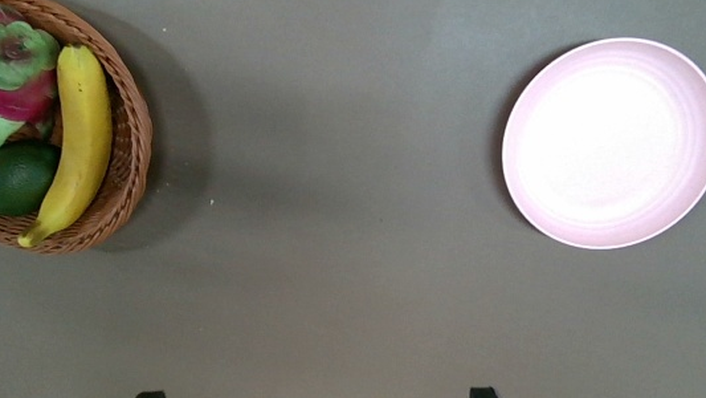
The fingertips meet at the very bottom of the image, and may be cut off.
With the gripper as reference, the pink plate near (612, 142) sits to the right.
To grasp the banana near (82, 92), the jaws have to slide left.
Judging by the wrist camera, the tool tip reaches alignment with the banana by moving up.
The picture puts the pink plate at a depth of 48.6 centimeters.
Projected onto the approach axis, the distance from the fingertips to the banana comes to 30.6 centimeters.
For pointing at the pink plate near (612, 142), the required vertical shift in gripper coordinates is up.
